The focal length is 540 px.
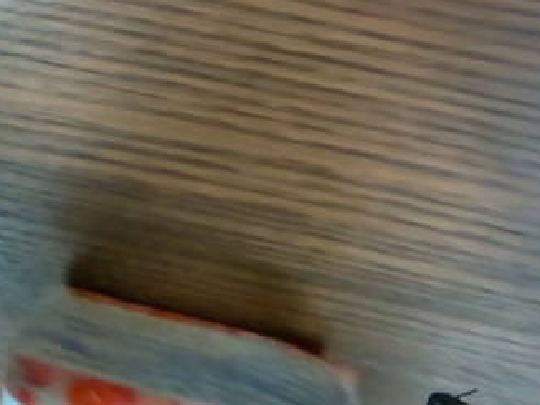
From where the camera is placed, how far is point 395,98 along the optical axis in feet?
0.353

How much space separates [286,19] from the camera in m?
0.101

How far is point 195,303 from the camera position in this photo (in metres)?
0.122

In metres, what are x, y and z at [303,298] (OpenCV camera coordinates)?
(0.007, 0.021, 0.123)

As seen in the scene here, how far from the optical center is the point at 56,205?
4.37 inches

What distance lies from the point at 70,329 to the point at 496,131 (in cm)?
9.2

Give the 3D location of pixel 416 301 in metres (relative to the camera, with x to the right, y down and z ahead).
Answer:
(0.031, 0.022, 0.125)

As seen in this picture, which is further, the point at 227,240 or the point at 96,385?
the point at 227,240

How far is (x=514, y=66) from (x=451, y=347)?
0.202ft

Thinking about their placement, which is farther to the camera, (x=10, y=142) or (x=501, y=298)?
(x=501, y=298)

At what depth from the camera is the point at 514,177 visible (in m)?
0.115

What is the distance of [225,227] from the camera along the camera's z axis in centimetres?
11.5

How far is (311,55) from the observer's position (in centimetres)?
10.3

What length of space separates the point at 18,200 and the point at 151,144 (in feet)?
0.107

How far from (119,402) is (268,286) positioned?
0.042 meters

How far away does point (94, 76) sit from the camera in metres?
0.102

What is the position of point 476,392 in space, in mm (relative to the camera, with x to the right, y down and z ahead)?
(47, 44, 135)

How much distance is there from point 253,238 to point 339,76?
0.121 feet

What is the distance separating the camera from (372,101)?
0.107m

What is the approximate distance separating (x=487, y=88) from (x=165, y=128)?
0.060 metres

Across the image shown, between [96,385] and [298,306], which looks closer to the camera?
[96,385]
